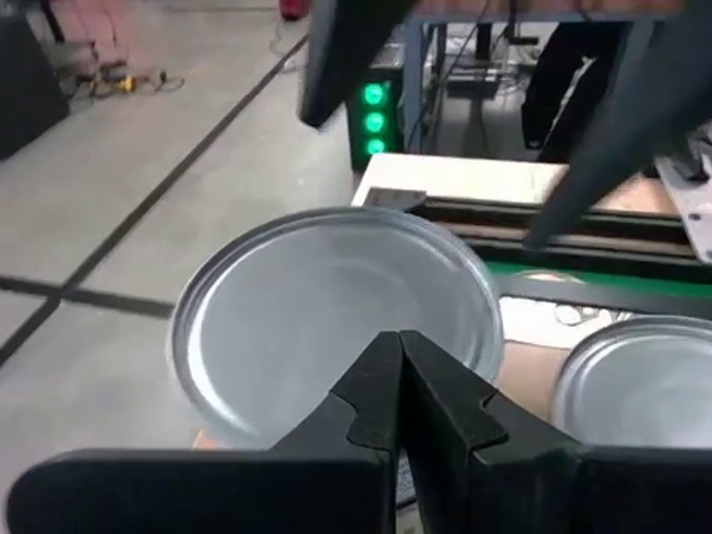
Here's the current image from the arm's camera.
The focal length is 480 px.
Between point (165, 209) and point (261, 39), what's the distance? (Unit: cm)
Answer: Approximately 224.1 cm.
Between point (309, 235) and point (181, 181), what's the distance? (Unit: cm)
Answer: Approximately 228.6 cm.
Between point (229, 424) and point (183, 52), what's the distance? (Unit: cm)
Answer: Approximately 408.8 cm.
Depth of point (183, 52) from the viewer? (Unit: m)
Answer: Around 3.633 m.
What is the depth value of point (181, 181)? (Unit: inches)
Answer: I'd say 89.0 in.
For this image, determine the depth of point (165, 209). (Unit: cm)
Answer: 210.0 cm or so.
